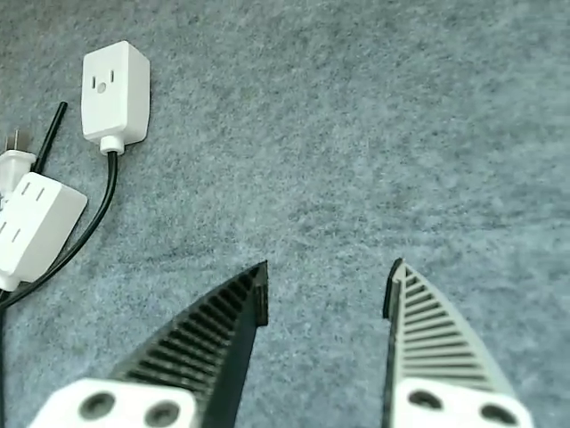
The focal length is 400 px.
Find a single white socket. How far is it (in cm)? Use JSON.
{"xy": [115, 90], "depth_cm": 19.8}
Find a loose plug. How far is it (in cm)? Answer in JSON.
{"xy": [13, 161], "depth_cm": 21.5}
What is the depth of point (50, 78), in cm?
24.9
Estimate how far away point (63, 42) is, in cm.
25.6
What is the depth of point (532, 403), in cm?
11.9
